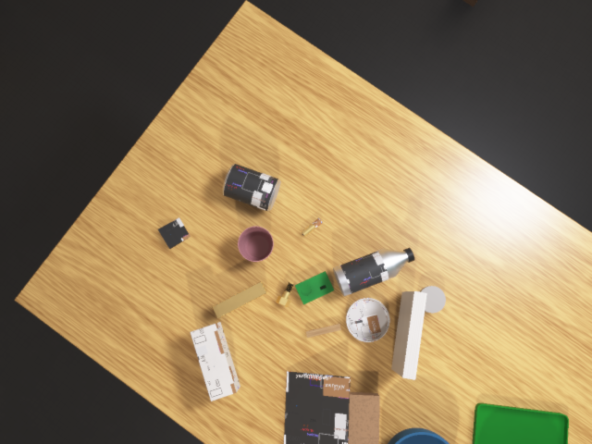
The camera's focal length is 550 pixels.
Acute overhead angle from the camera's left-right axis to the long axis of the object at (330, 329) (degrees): 13
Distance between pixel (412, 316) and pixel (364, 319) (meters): 0.145
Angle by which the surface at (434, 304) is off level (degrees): 0
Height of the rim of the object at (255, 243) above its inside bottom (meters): 0.058
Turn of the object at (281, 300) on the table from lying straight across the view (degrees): 66
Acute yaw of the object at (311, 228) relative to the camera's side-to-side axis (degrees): 39
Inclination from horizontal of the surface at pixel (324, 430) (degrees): 20
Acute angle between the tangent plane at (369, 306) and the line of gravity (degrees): 89
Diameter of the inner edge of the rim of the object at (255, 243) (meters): 0.072
